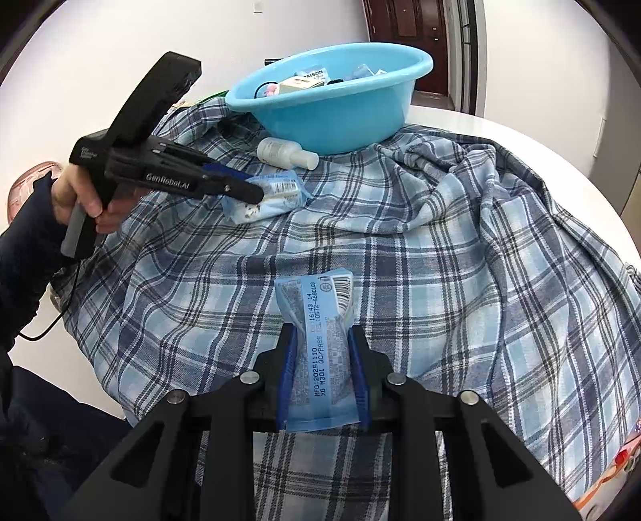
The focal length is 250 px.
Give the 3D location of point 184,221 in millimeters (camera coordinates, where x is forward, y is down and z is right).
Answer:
(279, -61, -174)

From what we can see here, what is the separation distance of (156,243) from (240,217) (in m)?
0.106

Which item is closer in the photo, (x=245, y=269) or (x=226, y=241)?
(x=245, y=269)

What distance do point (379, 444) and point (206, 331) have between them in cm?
14.7

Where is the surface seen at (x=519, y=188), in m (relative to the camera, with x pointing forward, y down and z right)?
(0.177, -0.081, 0.201)

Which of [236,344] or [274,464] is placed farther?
[236,344]

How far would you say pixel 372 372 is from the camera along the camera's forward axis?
0.260ft

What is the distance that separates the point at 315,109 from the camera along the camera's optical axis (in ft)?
0.737

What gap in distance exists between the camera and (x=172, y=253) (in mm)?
244

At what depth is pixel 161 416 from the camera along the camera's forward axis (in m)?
0.051

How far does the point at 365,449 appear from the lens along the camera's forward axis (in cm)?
10.8

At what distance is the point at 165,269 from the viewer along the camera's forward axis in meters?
0.229

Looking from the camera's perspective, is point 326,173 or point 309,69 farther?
point 309,69

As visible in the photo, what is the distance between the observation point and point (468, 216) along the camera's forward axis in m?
0.184

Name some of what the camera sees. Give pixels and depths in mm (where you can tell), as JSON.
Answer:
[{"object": "sky-blue plastic basin", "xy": [341, 116], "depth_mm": 237}, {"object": "rumpled blue plaid cloth", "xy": [441, 249], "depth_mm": 186}, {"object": "round white worktop", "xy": [521, 136]}]

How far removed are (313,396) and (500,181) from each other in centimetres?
28.9

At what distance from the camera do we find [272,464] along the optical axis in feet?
0.358

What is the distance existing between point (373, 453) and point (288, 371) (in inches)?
3.03
